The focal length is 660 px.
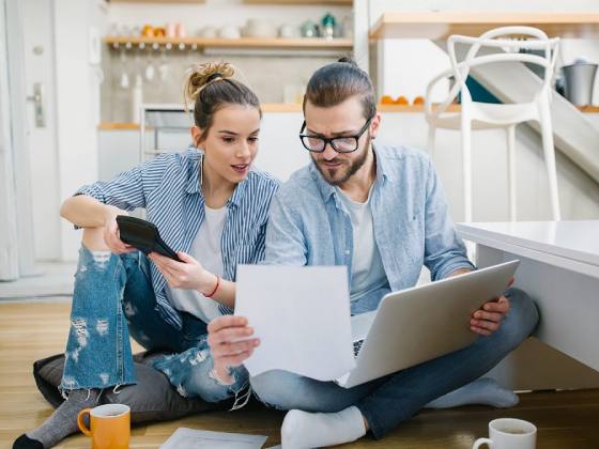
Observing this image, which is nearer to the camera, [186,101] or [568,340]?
[568,340]

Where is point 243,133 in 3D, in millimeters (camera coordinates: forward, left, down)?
(1522, 130, -211)

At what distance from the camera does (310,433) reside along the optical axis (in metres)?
1.32

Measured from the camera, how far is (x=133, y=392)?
150 centimetres

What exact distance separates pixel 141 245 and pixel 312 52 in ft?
14.7

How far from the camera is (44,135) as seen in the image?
463 cm

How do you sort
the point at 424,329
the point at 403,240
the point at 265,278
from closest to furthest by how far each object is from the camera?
1. the point at 265,278
2. the point at 424,329
3. the point at 403,240

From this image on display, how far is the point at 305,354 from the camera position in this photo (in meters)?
1.12

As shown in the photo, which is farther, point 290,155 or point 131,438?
point 290,155

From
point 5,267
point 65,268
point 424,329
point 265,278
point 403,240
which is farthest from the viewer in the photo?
point 65,268

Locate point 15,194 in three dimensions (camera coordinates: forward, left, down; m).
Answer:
(3.49, 1.52, -0.16)

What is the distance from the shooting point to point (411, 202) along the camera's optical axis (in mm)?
1511

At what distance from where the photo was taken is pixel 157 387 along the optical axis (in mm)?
1541

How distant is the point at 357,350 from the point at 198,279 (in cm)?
38

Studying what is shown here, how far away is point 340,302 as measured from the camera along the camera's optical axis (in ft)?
3.42

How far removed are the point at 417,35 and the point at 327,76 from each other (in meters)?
2.20

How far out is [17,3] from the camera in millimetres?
3594

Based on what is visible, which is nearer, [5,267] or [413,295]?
[413,295]

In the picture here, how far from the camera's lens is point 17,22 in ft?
11.7

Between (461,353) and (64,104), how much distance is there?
3.85 meters

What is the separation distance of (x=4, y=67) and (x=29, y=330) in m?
1.53

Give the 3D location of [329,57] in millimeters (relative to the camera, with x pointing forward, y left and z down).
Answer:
(5450, -251, -1380)

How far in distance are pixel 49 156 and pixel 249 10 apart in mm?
2014
